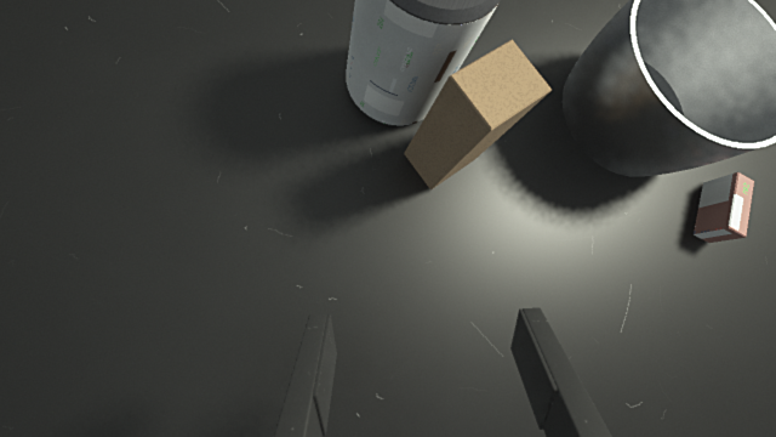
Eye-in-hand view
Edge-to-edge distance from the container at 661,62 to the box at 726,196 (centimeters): 3
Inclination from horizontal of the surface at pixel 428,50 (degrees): 90
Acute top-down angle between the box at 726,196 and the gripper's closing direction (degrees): 63
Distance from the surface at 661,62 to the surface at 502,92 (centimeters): 24
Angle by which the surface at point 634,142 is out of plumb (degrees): 4
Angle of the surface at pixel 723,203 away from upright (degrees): 0
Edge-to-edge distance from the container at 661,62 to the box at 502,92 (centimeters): 8
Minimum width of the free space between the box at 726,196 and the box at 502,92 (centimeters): 20
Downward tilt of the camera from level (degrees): 73
